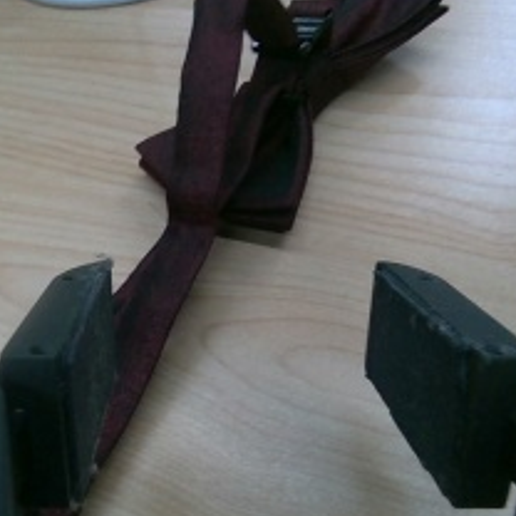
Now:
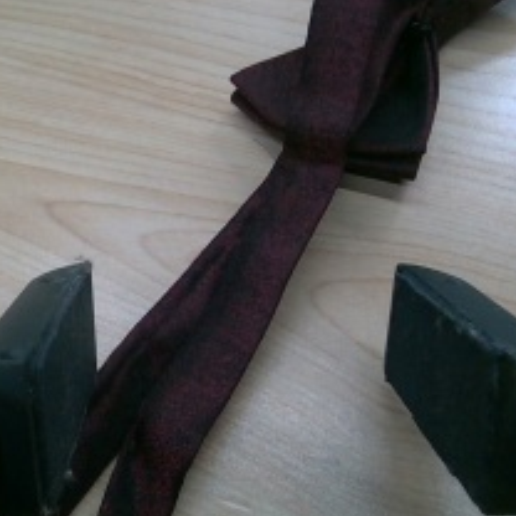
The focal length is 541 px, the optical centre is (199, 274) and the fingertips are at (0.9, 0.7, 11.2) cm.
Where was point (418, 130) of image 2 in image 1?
[290, 188]
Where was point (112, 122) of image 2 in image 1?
[36, 190]
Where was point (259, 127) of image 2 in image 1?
[162, 189]
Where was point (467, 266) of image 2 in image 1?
[336, 303]
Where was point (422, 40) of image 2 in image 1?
[297, 108]
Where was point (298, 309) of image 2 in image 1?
[189, 349]
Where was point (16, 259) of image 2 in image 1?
out of view
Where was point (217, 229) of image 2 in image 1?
[121, 282]
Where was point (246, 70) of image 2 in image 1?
[150, 140]
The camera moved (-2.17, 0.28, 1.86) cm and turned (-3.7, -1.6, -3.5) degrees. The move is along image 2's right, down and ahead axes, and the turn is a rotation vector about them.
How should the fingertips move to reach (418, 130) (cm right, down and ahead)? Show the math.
Match in image 1: (290, 188)
Lens distortion: small
With the camera's turn undone = (290, 188) rotated by (3.7, 1.6, 3.5) degrees = (313, 158)
Disparity in x = 313 − 418 = -105 px
Pixels from centre = 313 − 199 = 114 px
Depth = (focal length × move right − pixels from centre × move ahead) / disparity = (541 × (-2.17) − 114 × 1.86) / (-105) = (-1173.97 − 212.04) / (-105) = -1386.01 / (-105) = 13.2 cm
Right of the camera = (x − centre x) × depth / focal length = (418 − 199) × 13.2 / 541 = 5.3 cm
Down from the camera = (y − centre y) × depth / focal length = (130 − 274) × 13.2 / 541 = -3.5 cm
Offset = (right, down, depth) − fingertips = (5.3, -3.5, 13.2) − (0.9, 0.7, 11.2) = (4.4, -4.2, 2.0) cm
Between the fingers? no
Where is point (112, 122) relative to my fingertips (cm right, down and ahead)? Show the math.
Match in image 1: (36, 190)
Lens distortion: small
With the camera's turn undone = (36, 190) rotated by (3.7, 1.6, 3.5) degrees = (57, 145)
Disparity in x = 57 − 112 = -55 px
Pixels from centre = 57 − 199 = -142 px
Depth = (focal length × move right − pixels from centre × move ahead) / disparity = (541 × (-2.17) − (-142) × 1.86) / (-55) = (-1173.97 − (-264.12)) / (-55) = -909.85 / (-55) = 16.5 cm
Right of the camera = (x − centre x) × depth / focal length = (112 − 199) × 16.5 / 541 = -2.7 cm
Down from the camera = (y − centre y) × depth / focal length = (122 − 274) × 16.5 / 541 = -4.6 cm
Offset = (right, down, depth) − fingertips = (-2.7, -4.6, 16.5) − (0.9, 0.7, 11.2) = (-3.6, -5.3, 5.3) cm
Between the fingers? no
